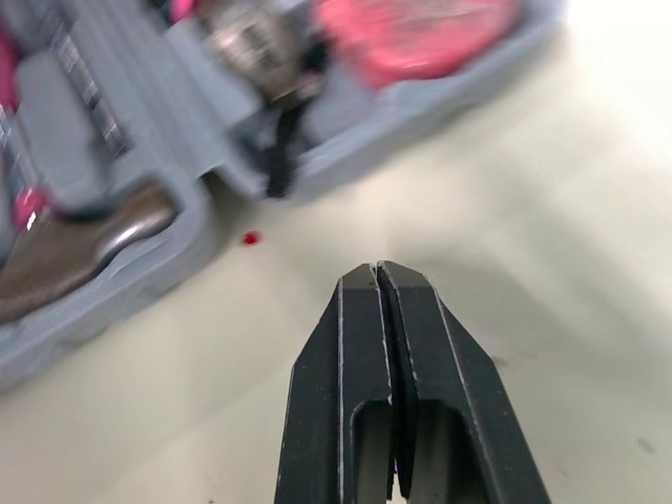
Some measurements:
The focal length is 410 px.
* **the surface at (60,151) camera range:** 5.1 in
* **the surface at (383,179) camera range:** 4.9 in
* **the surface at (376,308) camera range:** 2.8 in
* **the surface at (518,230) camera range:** 4.6 in
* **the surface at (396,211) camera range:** 4.8 in
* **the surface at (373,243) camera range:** 4.7 in
